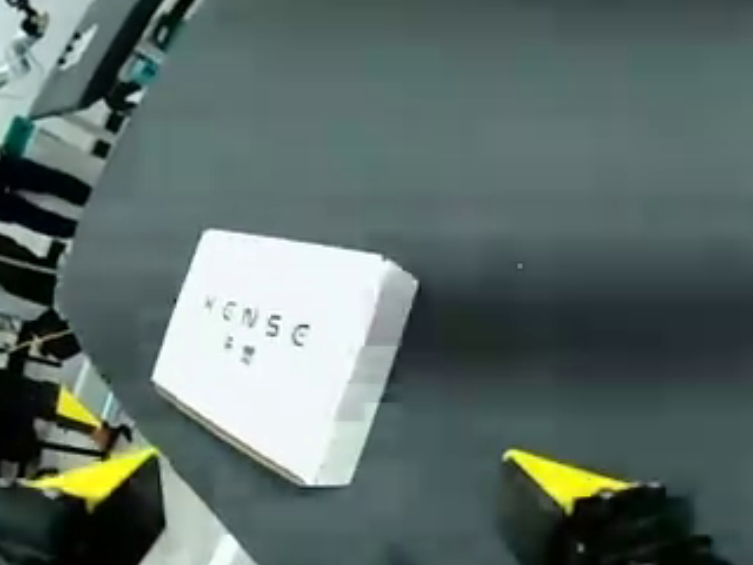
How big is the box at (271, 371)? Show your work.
Real size ≈ 15.2 cm
Endpoints: (243, 451), (317, 242)
Apparent size = √((317 − 243)² + (451 − 242)²) = 222 px
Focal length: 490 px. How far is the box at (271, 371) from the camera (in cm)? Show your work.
Depth = focal length × real size ÷ apparent size = 490 × 15.2 ÷ 222 = 33.5 cm
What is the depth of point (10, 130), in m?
2.34
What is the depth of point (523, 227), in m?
0.29
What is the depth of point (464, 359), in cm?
28.4
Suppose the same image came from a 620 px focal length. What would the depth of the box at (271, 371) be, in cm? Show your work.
Depth = focal length × real size ÷ apparent size = 620 × 15.2 ÷ 222 = 42.5 cm
